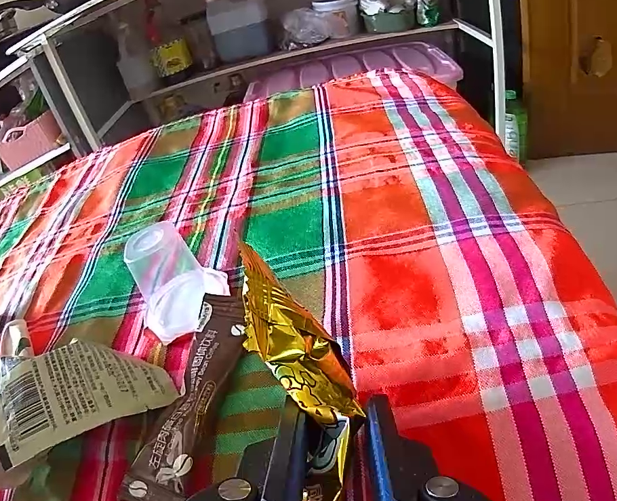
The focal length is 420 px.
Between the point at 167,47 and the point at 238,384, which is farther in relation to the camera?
the point at 167,47

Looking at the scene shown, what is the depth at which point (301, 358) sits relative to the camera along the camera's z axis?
10.7 cm

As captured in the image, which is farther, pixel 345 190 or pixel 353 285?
pixel 345 190

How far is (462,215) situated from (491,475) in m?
0.12

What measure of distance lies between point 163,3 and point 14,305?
109.6 cm

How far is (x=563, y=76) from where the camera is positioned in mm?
914

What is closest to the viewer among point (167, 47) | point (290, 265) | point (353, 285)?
point (353, 285)

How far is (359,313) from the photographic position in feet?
0.52

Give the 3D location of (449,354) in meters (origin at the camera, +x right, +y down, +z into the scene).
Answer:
(0.048, 0.035, 0.135)

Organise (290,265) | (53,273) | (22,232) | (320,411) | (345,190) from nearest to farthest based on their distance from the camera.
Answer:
(320,411) < (290,265) < (345,190) < (53,273) < (22,232)

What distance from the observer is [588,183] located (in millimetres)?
962

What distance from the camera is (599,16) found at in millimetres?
782

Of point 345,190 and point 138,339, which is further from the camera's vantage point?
point 345,190

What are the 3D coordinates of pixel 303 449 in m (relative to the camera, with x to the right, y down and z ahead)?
(-0.002, 0.045, 0.087)

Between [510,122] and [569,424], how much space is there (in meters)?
1.03

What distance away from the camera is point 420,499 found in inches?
2.65

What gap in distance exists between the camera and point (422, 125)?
0.878 feet

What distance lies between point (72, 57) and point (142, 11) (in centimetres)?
25.4

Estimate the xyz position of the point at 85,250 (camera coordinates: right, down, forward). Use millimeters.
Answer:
(-153, -4, 260)

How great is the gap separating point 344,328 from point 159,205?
183mm

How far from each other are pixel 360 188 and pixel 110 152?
0.28 m

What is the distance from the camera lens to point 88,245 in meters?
0.27

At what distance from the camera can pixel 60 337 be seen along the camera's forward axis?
0.20 meters
